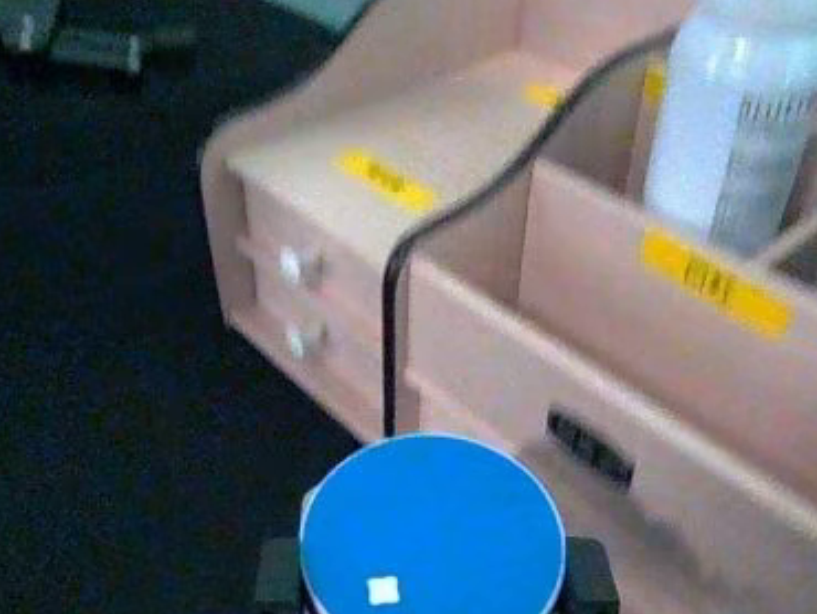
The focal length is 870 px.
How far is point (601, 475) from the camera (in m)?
0.245
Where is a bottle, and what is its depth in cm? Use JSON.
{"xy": [747, 60], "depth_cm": 23.8}
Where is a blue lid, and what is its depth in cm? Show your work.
Position in the image: (438, 513)
Edges: (301, 548), (564, 548)
Span in the image = 564 - 301 = 263 px
Real span: about 4.5 cm
Distance = focal length * real span / span in the image = 870 * 4.5 / 263 = 14.9 cm
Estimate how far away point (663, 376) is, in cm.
28.9
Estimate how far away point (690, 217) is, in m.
0.269
